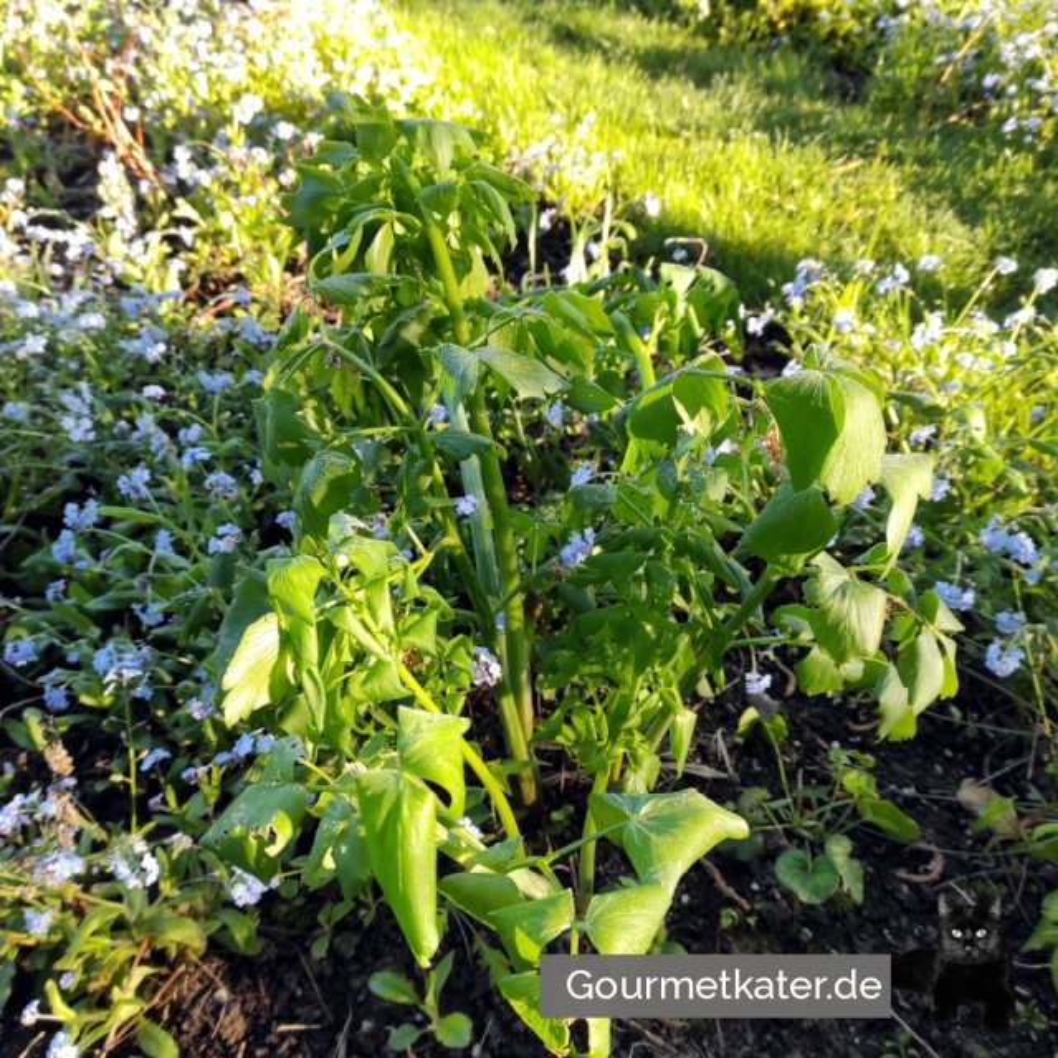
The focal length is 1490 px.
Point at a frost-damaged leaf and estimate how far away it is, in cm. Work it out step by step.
Location: (404, 852)
Edges: (386, 769), (427, 964)
Span in pixels = √((427 − 386)² + (964 − 769)²) = 199 px
Actual span ≈ 9.3 cm
Depth = focal length × actual span ÷ span in pixels = 1490 × 9.3 ÷ 199 = 69.6 cm
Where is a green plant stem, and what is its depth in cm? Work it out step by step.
Location: (501, 534)
Edges: (412, 177), (536, 797)
Span in pixels = √((536 − 412)² + (797 − 177)²) = 632 px
Actual span ≈ 42.6 cm
Depth = focal length × actual span ÷ span in pixels = 1490 × 42.6 ÷ 632 = 100.4 cm
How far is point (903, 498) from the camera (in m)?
0.781
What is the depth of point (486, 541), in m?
1.007
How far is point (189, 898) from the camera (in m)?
1.040
